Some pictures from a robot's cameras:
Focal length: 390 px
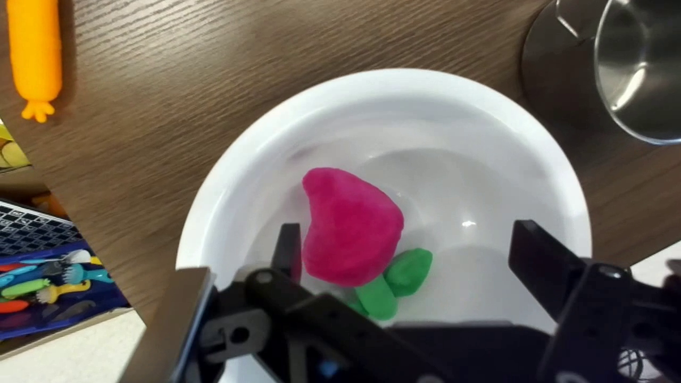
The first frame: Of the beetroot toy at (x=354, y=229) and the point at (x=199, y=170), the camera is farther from the point at (x=199, y=170).
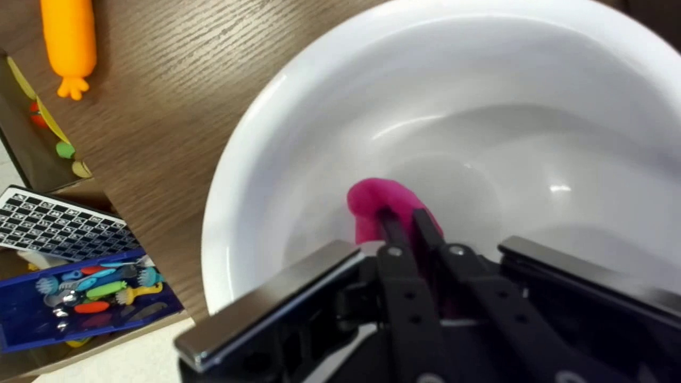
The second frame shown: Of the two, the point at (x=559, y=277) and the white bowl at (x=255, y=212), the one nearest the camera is the point at (x=559, y=277).
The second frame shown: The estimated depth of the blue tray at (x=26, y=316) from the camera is 75.4 cm.
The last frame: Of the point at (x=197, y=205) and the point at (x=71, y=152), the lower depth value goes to the point at (x=197, y=205).
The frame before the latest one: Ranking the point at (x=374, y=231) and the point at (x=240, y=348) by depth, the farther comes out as the point at (x=374, y=231).
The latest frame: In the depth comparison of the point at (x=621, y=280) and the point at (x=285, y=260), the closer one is the point at (x=621, y=280).
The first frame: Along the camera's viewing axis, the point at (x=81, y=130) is 22.0 cm out.
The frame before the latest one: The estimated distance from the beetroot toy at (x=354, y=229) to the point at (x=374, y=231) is 1.1 cm.
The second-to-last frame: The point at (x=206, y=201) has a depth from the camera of 17.3 cm.
